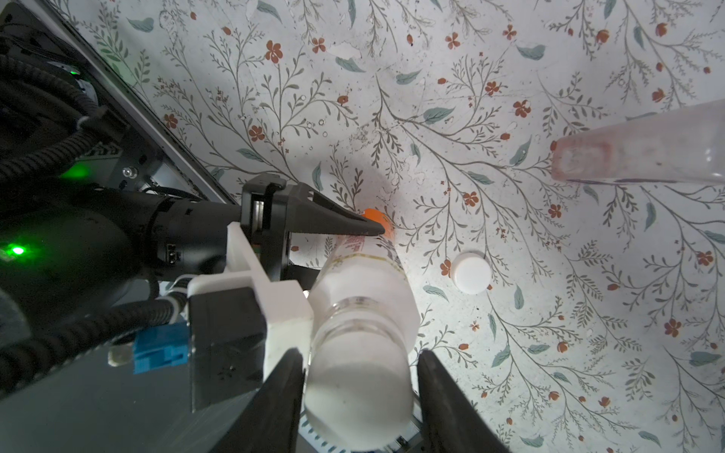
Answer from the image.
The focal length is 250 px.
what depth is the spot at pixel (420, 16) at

The camera is 24.7 centimeters from the spot at pixel (420, 16).

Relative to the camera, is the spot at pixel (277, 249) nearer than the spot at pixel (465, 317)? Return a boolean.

True

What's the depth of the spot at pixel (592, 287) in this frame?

It's roughly 27.3 centimeters from the lens.

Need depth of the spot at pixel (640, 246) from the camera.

26.5 centimeters.

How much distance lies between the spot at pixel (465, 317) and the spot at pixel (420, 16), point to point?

Approximately 29.4 centimeters.

